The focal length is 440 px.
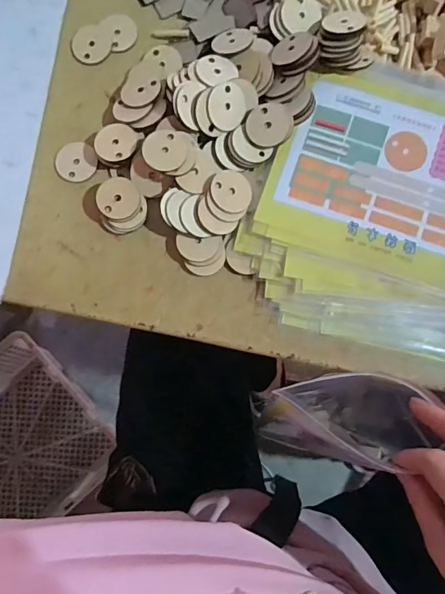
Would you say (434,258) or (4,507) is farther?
(4,507)

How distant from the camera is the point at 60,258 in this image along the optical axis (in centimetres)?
35.9

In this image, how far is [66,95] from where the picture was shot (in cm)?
38.5

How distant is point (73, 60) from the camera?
392mm

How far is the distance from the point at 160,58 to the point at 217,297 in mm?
210

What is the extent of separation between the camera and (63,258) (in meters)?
0.36

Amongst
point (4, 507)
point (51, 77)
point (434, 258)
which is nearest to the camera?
point (434, 258)

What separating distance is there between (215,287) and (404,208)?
0.527ft

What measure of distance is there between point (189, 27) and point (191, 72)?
2.31 inches

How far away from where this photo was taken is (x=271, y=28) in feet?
1.28

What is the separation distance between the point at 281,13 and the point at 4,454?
1.04 meters

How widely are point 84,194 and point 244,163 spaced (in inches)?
5.24

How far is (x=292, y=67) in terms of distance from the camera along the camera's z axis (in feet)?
1.24

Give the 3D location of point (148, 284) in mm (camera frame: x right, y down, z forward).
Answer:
(-60, -9, 359)

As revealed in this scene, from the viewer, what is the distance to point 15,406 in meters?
1.03

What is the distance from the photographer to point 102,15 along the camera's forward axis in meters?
0.40

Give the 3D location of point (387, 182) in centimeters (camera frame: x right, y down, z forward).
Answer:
(13.0, -8.9, 36.5)

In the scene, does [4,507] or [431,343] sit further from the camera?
[4,507]

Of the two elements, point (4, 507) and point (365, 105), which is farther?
point (4, 507)

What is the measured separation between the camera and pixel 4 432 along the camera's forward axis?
3.340 feet

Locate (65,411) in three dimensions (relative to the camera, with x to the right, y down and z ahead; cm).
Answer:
(-38.0, 27.6, 103.5)

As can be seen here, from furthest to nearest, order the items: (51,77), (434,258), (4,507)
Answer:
(4,507) > (51,77) > (434,258)

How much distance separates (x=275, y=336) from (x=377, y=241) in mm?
108
